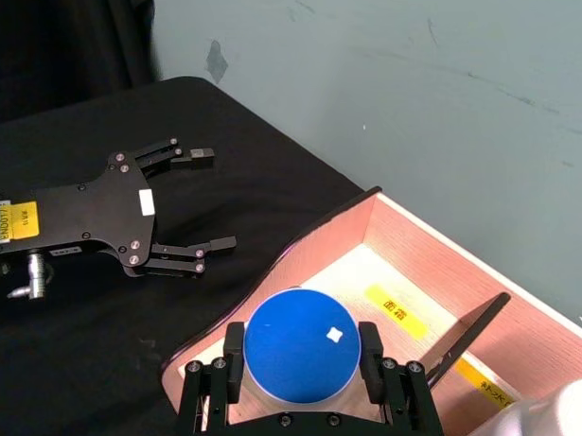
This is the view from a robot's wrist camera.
Of the blue-capped jar at 302,347 and the surface at 360,82, which one is farther from the camera?
(1) the blue-capped jar at 302,347
(2) the surface at 360,82
=> (2) the surface at 360,82
Of the surface at 64,350 and the surface at 45,252, which one is farther from the camera?
(1) the surface at 45,252
(2) the surface at 64,350
=> (2) the surface at 64,350
Of the surface at 494,123 and the surface at 500,342, which one is farther from the camera?
(1) the surface at 500,342
(2) the surface at 494,123
=> (2) the surface at 494,123
Of the surface at 428,45 and the surface at 373,262, which one is farther from the camera?
(1) the surface at 428,45
(2) the surface at 373,262
=> (1) the surface at 428,45
need distance the surface at 45,252 to the blue-capped jar at 302,347
(1) 7.3 inches
(2) 14.4 inches
=> (1) 7.3 inches
